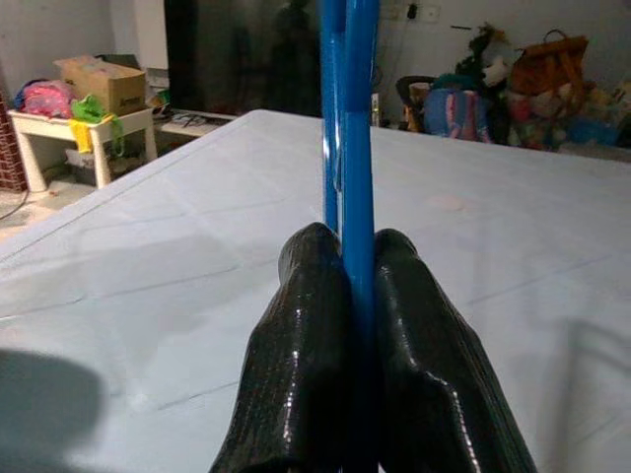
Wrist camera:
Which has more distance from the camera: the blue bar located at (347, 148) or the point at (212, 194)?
Of the point at (212, 194) and the blue bar located at (347, 148), the more remote from the camera is the point at (212, 194).
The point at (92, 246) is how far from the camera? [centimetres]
Seen from the camera, the point at (92, 246) lies at a depth of 29.3 cm.
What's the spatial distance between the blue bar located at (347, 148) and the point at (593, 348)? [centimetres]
The segment joining the blue bar located at (347, 148) and the point at (593, 348) has a length of 23.9 cm.
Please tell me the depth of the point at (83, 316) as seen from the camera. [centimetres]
The point at (83, 316) has a depth from the camera of 23.0 cm.
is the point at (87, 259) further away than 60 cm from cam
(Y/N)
N
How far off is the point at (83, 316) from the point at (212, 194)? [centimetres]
The distance of the point at (212, 194) from the point at (83, 316) is about 19.0 cm.
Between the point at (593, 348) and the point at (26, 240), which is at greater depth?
Of the pair the point at (593, 348) and the point at (26, 240), the one farther out is the point at (26, 240).
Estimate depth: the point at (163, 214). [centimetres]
From where the picture was taken, the point at (163, 214) is about 34.9 cm away.
